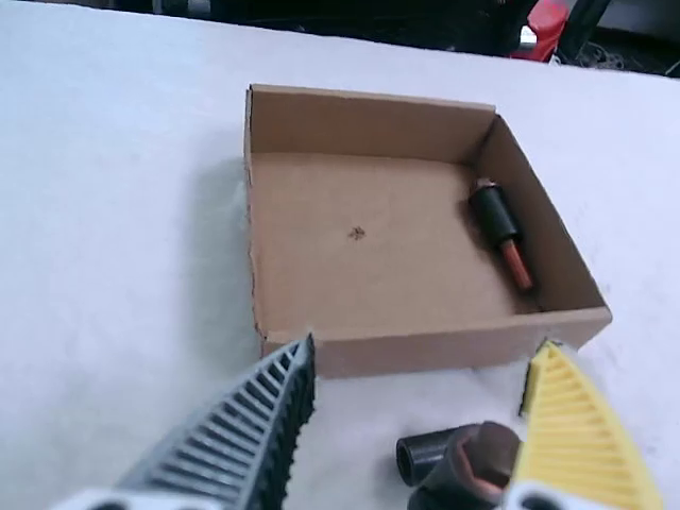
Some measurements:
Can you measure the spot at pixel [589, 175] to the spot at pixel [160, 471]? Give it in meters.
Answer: about 0.344 m
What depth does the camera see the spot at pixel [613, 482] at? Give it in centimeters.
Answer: about 8.1 cm
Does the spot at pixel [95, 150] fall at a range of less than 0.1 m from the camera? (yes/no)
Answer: no
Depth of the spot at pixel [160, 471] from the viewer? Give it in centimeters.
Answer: about 8.2 cm
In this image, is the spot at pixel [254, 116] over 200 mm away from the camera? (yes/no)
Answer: yes
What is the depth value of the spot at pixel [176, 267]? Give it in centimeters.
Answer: about 23.6 cm
